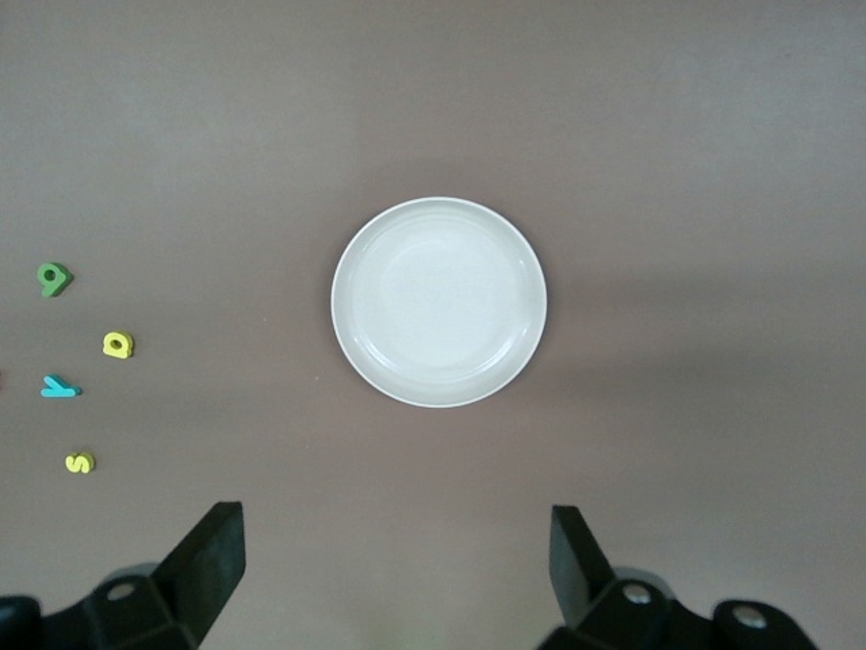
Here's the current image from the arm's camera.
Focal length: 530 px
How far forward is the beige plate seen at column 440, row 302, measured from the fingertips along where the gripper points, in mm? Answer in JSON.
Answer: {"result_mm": 345}
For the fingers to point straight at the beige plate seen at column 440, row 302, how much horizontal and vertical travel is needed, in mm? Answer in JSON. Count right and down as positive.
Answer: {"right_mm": 18, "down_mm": -44}
